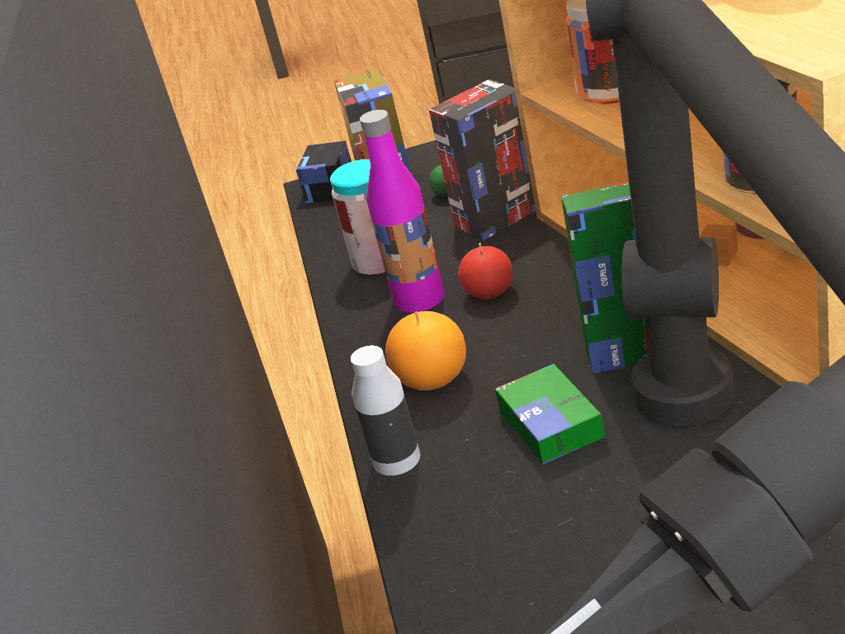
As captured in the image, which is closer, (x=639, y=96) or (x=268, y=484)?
(x=639, y=96)

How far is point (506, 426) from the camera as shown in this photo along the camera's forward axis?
44.99 inches

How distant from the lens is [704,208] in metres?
1.373

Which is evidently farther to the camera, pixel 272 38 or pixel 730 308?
pixel 272 38

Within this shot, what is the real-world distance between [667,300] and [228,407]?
19.40 inches

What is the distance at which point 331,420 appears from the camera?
2.377 meters

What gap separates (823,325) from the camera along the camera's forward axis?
1.005 meters

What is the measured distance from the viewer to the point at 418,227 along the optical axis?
4.233 feet

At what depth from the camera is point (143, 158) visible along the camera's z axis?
45.58 inches

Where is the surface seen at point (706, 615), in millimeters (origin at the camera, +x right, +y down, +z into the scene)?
(218, 229, 907)

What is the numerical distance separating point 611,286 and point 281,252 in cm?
195.2

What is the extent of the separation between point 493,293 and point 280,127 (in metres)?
2.469

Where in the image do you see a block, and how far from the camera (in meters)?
[723, 241], 1.251 meters

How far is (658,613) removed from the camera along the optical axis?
562mm

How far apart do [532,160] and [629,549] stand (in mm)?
858

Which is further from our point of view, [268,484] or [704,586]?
[268,484]

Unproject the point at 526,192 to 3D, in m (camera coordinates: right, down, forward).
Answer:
(0.128, -0.153, 1.454)

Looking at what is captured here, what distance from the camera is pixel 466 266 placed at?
1308mm
